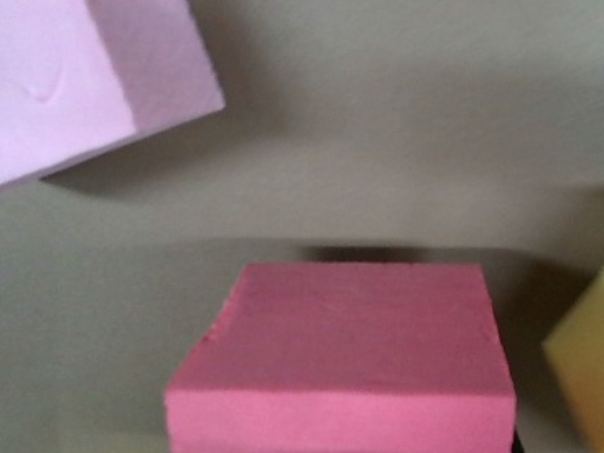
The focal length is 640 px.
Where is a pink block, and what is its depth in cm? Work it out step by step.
Position in the image: (339, 412)
Opposite edges: (168, 429), (512, 429)
Apparent size = 512 - 168 = 344 px
True size ≈ 6.3 cm
Depth = focal length * true size / apparent size = 640 * 6.3 / 344 = 11.7 cm
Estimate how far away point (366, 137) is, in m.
0.182
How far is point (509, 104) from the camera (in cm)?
17.9
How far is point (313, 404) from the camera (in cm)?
11.6
